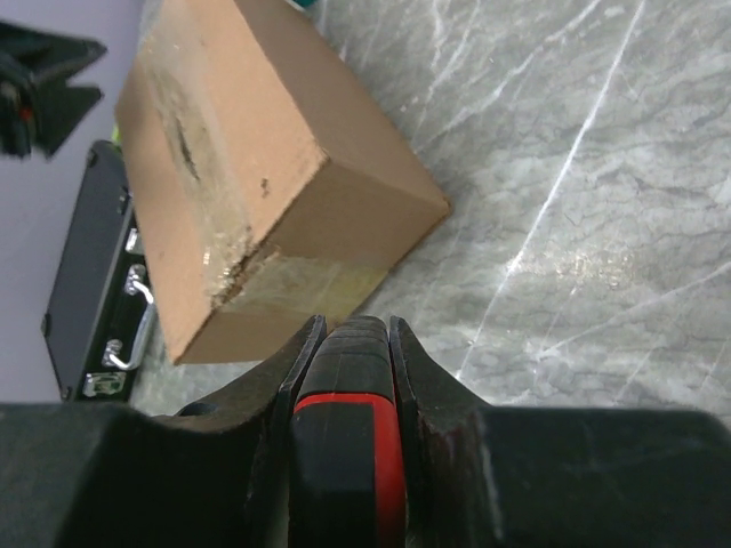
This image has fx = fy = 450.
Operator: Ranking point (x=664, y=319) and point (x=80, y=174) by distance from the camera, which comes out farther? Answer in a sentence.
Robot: For point (x=664, y=319) versus point (x=80, y=174), the deeper object is point (x=80, y=174).
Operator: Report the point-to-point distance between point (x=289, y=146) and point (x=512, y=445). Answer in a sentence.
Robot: distance from point (x=289, y=146) to point (x=512, y=445) is roughly 196 mm
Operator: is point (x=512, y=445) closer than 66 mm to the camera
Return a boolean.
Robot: true
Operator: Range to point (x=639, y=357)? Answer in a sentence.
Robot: The camera is separated from point (x=639, y=357) by 195 mm.
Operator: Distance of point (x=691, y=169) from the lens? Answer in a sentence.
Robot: Point (x=691, y=169) is at a depth of 191 mm.
